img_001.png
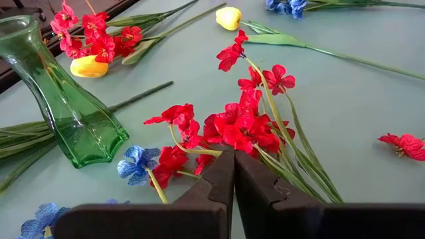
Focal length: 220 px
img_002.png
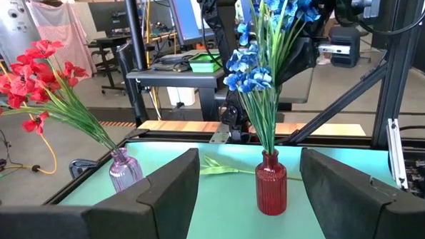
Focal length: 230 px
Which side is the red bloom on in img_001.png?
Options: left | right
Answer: right
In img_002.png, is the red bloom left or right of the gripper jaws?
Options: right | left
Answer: left
